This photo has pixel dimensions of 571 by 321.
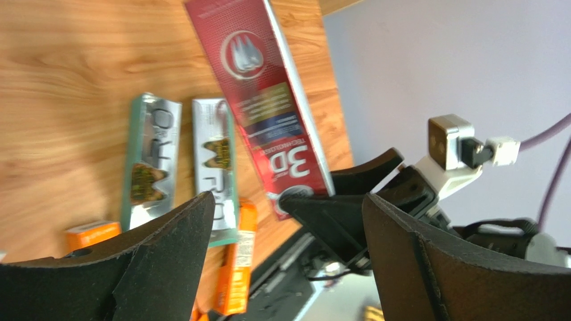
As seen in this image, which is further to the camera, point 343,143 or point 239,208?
point 343,143

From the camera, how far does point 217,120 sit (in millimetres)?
411

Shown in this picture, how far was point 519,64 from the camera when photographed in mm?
598

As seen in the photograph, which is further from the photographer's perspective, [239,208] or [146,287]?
[239,208]

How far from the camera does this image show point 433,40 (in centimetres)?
66.5

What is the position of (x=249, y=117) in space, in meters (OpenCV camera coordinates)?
(-0.032, -0.036, 0.230)

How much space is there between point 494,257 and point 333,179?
0.717ft

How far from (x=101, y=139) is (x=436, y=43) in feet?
2.284

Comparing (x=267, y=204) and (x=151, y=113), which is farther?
(x=267, y=204)

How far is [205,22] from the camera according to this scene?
0.675 ft

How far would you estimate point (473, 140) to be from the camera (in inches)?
9.25

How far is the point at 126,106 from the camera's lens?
35.7 centimetres

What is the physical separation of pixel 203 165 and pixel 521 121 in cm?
67.5

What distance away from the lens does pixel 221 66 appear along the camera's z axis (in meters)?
0.218

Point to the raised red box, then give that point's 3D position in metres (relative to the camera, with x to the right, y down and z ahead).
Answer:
(268, 100), at (-0.016, -0.049, 0.225)

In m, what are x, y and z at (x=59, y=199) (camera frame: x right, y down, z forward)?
(-0.240, 0.038, 0.298)

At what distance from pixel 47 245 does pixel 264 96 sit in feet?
0.886

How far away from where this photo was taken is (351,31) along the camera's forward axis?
746 mm
